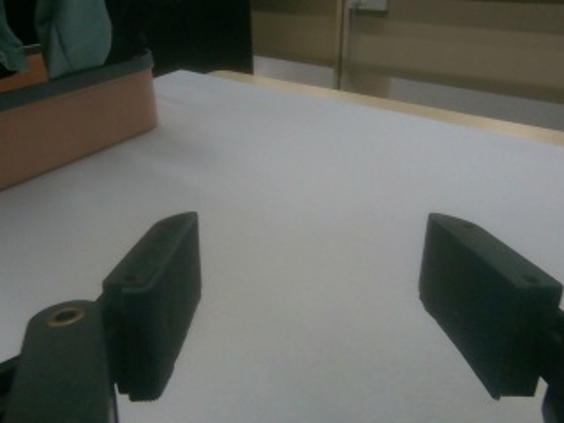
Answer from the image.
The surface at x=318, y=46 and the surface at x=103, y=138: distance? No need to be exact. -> approx. 204 centimeters
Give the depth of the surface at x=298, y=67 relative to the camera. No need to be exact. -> approx. 240 centimeters
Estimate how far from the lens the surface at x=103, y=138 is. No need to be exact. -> approx. 44 centimeters
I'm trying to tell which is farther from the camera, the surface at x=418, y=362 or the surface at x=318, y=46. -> the surface at x=318, y=46
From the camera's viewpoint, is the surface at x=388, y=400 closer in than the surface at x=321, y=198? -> yes
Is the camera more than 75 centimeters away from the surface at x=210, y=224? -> no
